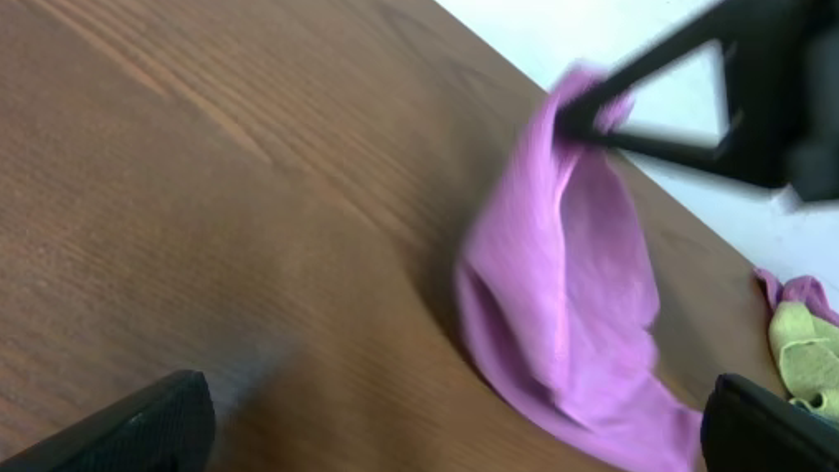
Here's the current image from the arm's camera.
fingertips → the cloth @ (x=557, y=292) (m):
0.152
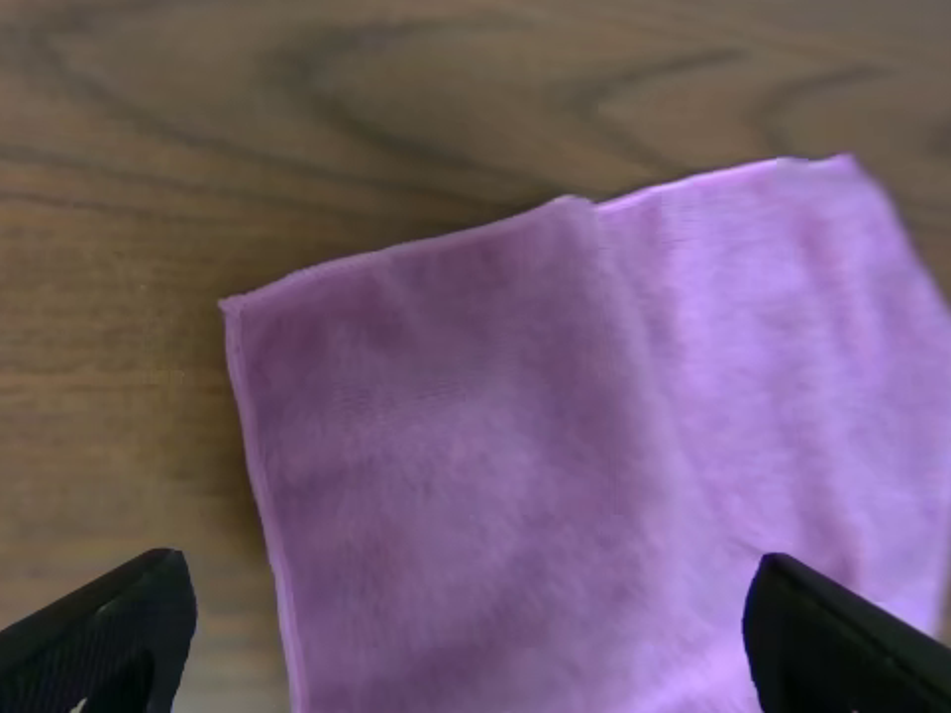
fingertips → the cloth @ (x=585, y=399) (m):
0.141
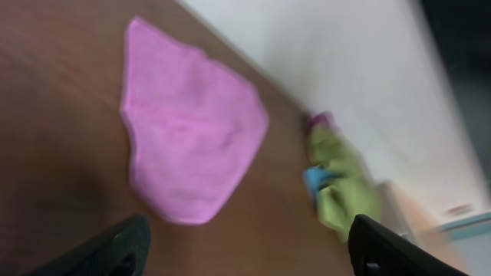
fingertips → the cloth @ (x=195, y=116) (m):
0.276
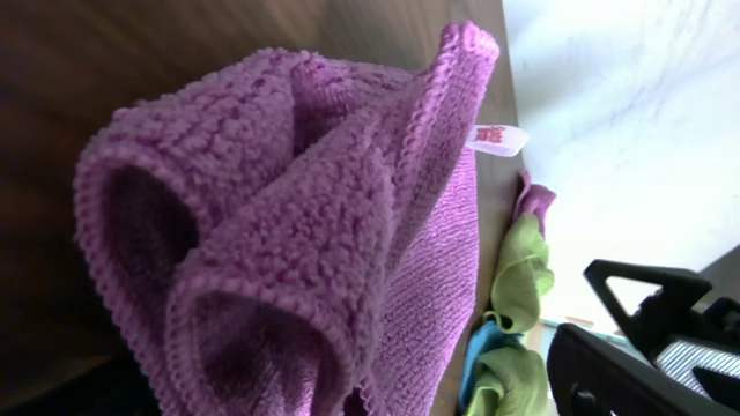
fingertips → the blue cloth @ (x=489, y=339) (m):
0.420
